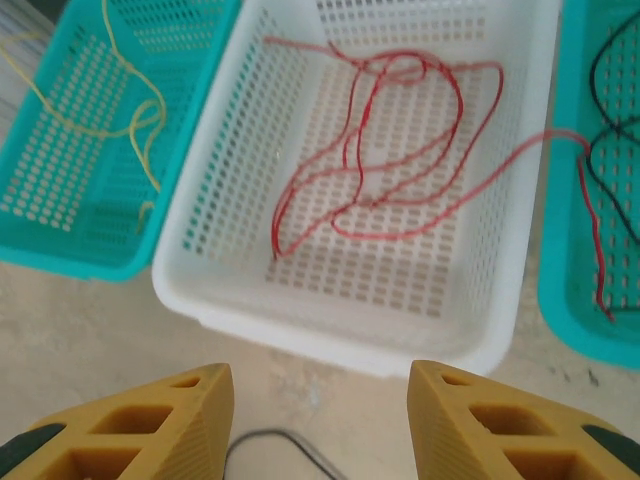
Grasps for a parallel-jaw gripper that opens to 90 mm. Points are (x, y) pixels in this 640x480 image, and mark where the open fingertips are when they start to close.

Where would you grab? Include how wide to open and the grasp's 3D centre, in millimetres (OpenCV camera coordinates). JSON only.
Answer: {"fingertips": [[510, 117], [597, 179]], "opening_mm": 63, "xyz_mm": [140, -54, 235]}

